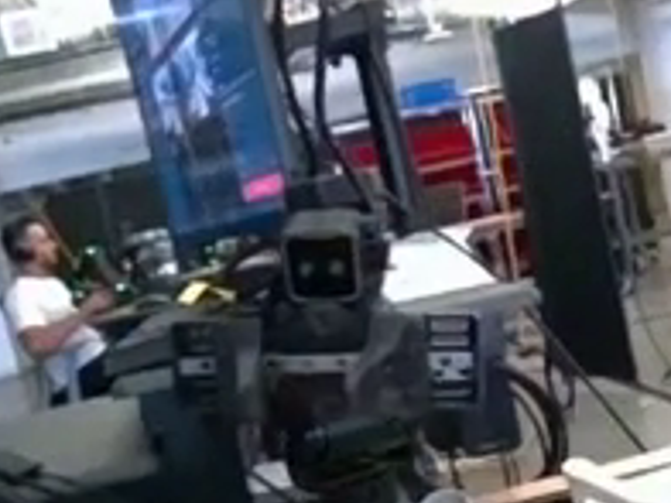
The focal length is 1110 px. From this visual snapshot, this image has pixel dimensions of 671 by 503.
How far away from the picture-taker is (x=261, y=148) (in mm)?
1084

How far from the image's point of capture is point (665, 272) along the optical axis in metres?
5.002

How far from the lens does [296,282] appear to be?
0.658 m

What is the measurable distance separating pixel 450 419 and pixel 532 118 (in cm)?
362.8

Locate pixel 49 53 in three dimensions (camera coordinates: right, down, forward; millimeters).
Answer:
(-1169, -799, 4739)

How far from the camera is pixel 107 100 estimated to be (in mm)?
4681

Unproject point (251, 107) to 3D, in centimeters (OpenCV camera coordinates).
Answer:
(-7.9, -13.4, 109.7)

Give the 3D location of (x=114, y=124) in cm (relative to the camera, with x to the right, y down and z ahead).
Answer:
(-89.6, -50.2, 467.1)

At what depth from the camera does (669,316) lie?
4.865 meters

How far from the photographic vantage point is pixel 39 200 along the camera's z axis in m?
4.604

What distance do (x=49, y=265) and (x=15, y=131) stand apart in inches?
30.62

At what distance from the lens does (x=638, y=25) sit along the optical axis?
16.490ft

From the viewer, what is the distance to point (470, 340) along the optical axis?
0.630 metres

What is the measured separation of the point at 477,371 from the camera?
2.061 ft
